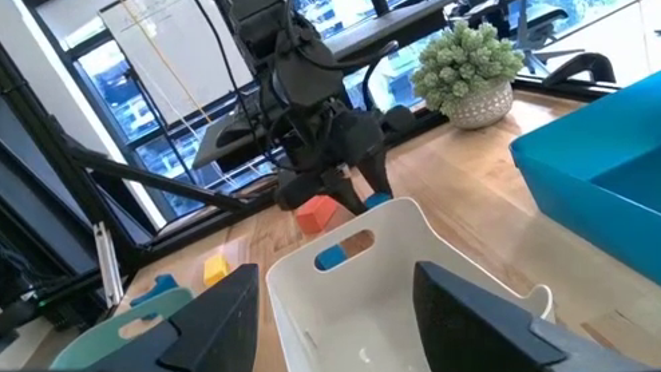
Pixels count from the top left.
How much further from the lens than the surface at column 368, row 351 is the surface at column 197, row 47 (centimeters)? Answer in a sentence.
Subtracting the depth of the surface at column 368, row 351 from that of the surface at column 197, row 47 gives 287.3 cm.
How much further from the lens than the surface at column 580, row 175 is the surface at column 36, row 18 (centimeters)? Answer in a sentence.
Subtracting the depth of the surface at column 580, row 175 from that of the surface at column 36, row 18 gives 267.3 cm.
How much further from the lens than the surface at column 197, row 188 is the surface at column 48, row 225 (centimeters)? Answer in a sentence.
Subtracting the depth of the surface at column 197, row 188 from that of the surface at column 48, row 225 gives 189.1 cm.
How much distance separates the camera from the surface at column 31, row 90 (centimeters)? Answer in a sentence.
The surface at column 31, row 90 sits 64.3 cm from the camera.
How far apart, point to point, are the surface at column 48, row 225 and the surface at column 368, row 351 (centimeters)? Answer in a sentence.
The distance separating the surface at column 48, row 225 and the surface at column 368, row 351 is roughly 295.4 cm.
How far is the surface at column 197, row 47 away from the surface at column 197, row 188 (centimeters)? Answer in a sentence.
Going straight from the surface at column 197, row 47 to the surface at column 197, row 188 covers 278.0 cm.
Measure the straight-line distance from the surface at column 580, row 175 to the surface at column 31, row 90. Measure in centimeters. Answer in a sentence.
The estimated distance from the surface at column 31, row 90 to the surface at column 580, row 175 is 74.7 cm.
